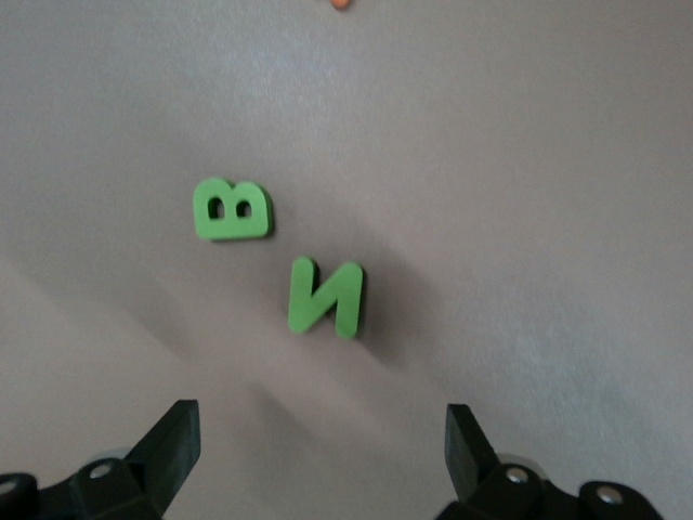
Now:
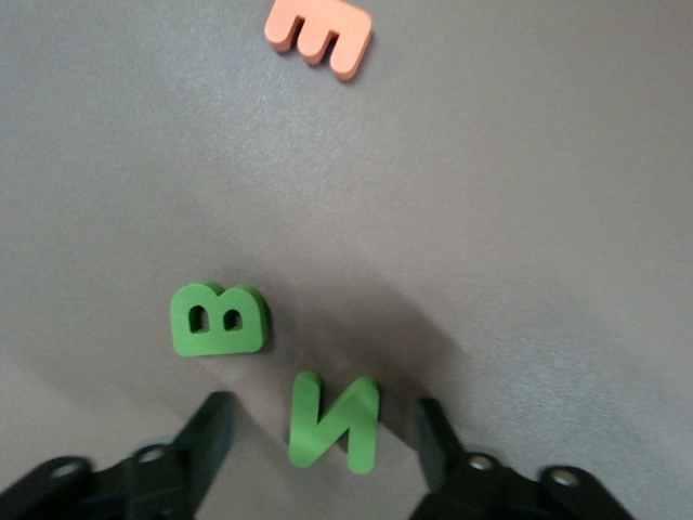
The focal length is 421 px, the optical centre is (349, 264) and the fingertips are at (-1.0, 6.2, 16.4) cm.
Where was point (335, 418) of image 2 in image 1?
[326, 291]
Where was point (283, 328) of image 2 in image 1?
[284, 220]
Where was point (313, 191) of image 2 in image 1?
[312, 104]
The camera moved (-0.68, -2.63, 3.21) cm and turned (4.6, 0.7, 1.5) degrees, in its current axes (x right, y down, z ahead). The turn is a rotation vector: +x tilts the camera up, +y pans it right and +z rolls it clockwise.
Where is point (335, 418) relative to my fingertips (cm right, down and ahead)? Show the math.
In image 1: (326, 291)
Lens distortion: small
Without the rotation = (326, 291) rotated by (-4.6, -0.7, -1.5) degrees = (322, 326)
Shift in y = 326 - 418 = -92 px
Pixels from centre = 326 - 264 = 62 px
Depth = (focal length × move down - pixels from centre × move ahead) / shift = (421 × (-2.63) - 62 × 3.21) / (-92) = (-1107.23 - 199.02) / (-92) = -1306.25 / (-92) = 14.2 cm
Right of the camera = (x - centre x) × depth / focal length = (335 - 349) × 14.2 / 421 = -0.5 cm
Down from the camera = (y - centre y) × depth / focal length = (418 - 264) × 14.2 / 421 = 5.2 cm
From the fingertips = (right, down, depth) - fingertips = (-0.5, 5.2, 14.2) - (-1.0, 6.2, 16.4) = (0.5, -1.0, -2.2) cm
Would the fingertips close on that exact spot? maybe
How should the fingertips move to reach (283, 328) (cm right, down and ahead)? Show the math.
In image 1: (284, 220)
Lens distortion: small
Without the rotation = (284, 220) rotated by (-4.6, -0.7, -1.5) degrees = (278, 256)
Shift in y = 256 - 328 = -72 px
Pixels from centre = 256 - 264 = -8 px
Depth = (focal length × move down - pixels from centre × move ahead) / shift = (421 × (-2.63) - (-8) × 3.21) / (-72) = (-1107.23 - (-25.68)) / (-72) = -1081.55 / (-72) = 15.0 cm
Right of the camera = (x - centre x) × depth / focal length = (283 - 349) × 15.0 / 421 = -2.4 cm
Down from the camera = (y - centre y) × depth / focal length = (328 - 264) × 15.0 / 421 = 2.3 cm
From the fingertips = (right, down, depth) - fingertips = (-2.4, 2.3, 15.0) - (-1.0, 6.2, 16.4) = (-1.4, -3.9, -1.4) cm
Would the fingertips close on that exact spot? no
